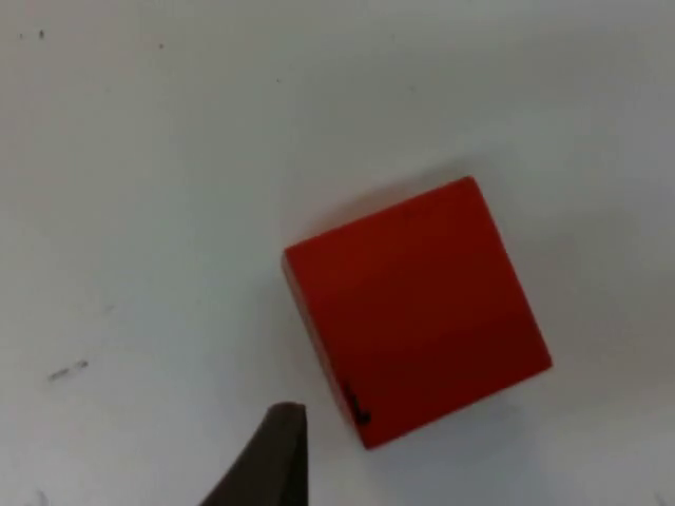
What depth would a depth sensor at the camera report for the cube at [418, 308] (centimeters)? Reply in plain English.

Maybe 14.8 centimetres.

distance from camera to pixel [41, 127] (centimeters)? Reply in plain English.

Approximately 18.5 centimetres.

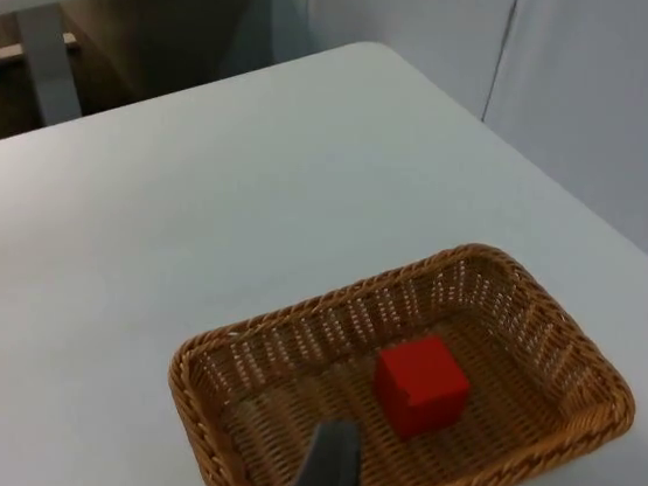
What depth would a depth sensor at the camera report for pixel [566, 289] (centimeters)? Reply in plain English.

Maybe 66.0 centimetres.

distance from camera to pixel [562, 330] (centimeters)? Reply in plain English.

Approximately 54.1 centimetres.

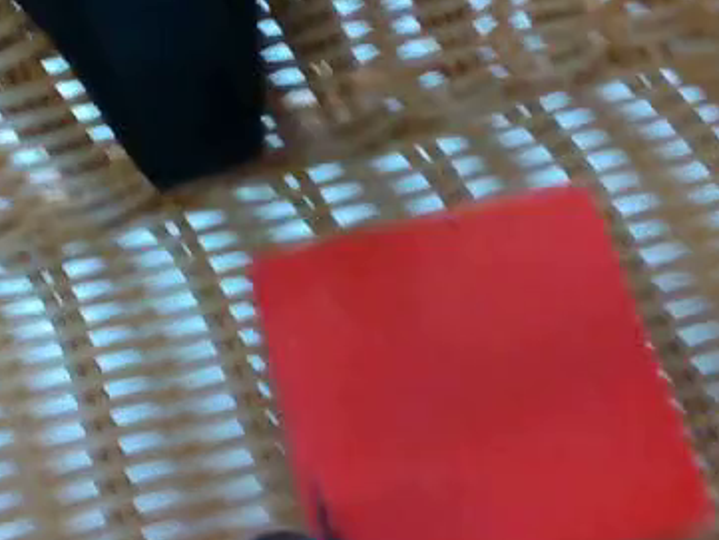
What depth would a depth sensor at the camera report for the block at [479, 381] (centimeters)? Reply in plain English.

Maybe 17.3 centimetres.

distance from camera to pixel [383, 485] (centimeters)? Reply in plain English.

Approximately 16.7 centimetres.

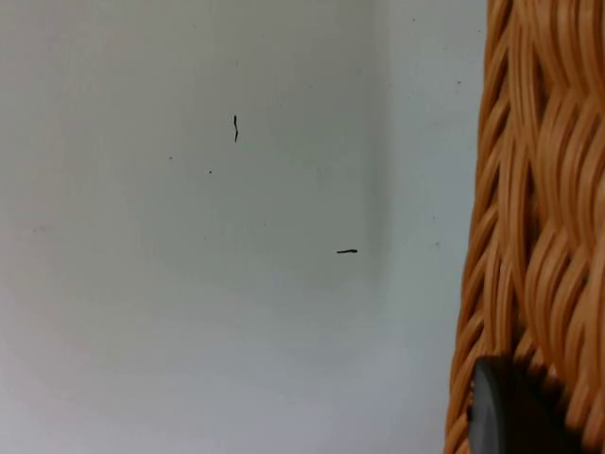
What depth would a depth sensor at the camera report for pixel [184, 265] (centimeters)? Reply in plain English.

Maybe 31.1 centimetres.

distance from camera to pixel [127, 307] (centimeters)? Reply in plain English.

Approximately 30.3 centimetres.

